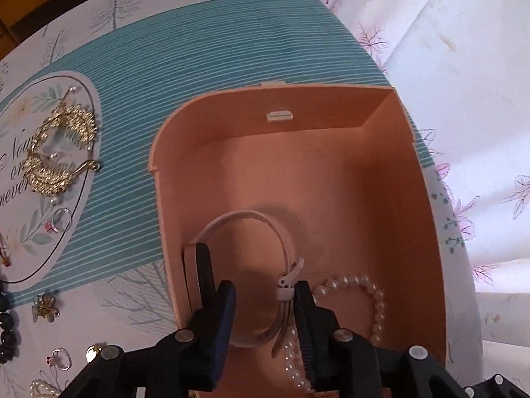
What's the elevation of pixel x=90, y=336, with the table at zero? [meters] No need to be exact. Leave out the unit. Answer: 0.00
